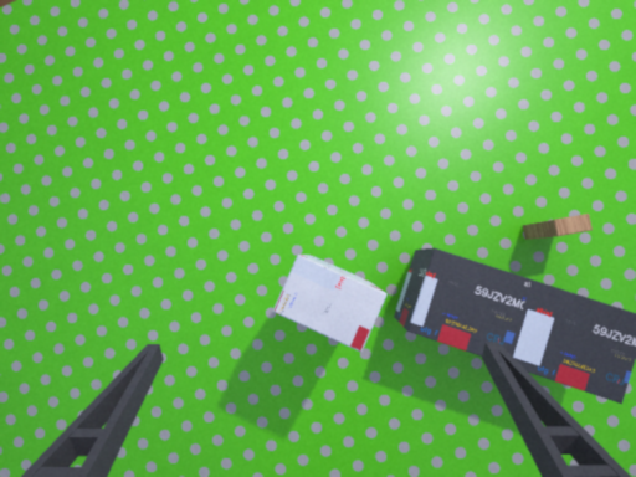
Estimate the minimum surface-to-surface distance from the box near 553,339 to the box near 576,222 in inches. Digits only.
1.5

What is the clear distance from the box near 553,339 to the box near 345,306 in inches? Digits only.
1.2

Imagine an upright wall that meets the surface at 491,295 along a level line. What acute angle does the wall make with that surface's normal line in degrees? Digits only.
0

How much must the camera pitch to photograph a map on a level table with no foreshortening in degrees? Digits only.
4

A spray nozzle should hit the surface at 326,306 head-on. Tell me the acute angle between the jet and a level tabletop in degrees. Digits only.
90

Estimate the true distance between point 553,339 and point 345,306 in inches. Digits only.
6.3

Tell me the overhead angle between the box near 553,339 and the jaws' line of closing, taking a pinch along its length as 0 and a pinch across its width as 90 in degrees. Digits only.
19

